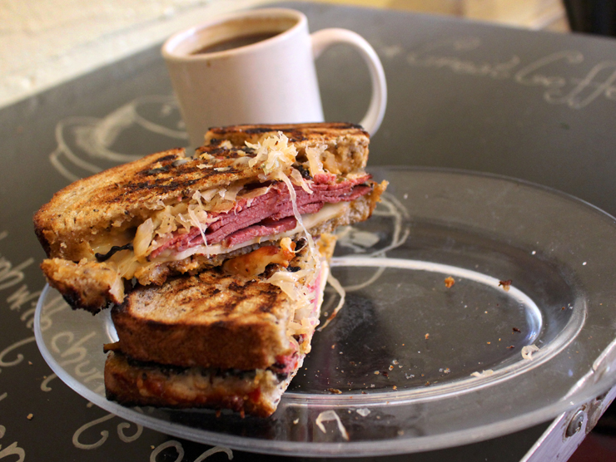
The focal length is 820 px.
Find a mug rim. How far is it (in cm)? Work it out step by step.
Pixel: (226, 18)
Endpoints: (161, 50), (305, 17)
Size in pixels = √((305 − 161)² + (50 − 17)²) = 148 px
Actual size ≈ 7.7 cm
Distance from the camera = focal length × actual size / size in pixels = 820 × 7.7 / 148 = 42.7 cm
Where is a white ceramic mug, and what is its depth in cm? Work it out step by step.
Pixel: (259, 71)
Endpoints: (169, 71), (382, 70)
Size in pixels = √((382 − 169)² + (71 − 70)²) = 213 px
Actual size ≈ 10.7 cm
Distance from the camera = focal length × actual size / size in pixels = 820 × 10.7 / 213 = 41.2 cm
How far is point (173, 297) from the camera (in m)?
0.324
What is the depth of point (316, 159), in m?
0.363
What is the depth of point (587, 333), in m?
0.298
